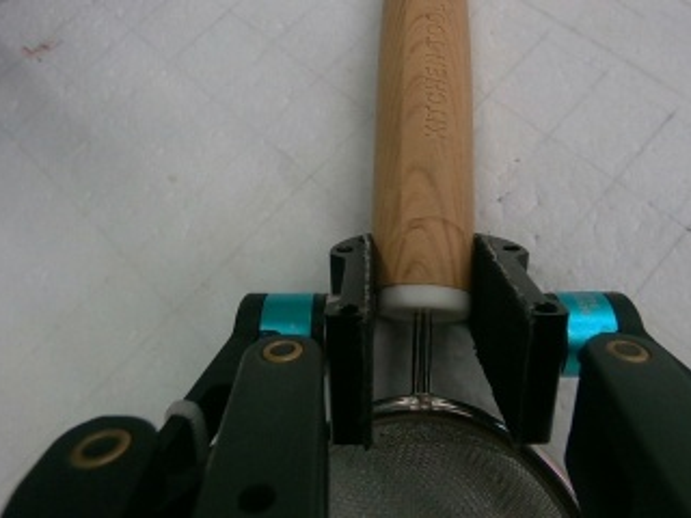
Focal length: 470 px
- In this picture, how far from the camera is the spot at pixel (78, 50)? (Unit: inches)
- Approximately 5.9 inches.
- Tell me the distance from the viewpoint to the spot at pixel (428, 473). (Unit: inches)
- 3.4 inches or so.
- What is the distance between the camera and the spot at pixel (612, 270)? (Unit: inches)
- Depth: 4.1 inches.
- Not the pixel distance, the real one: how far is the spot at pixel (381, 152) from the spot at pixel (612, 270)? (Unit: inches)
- About 2.3 inches.
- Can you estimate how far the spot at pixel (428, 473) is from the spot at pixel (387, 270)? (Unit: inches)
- approx 1.5 inches
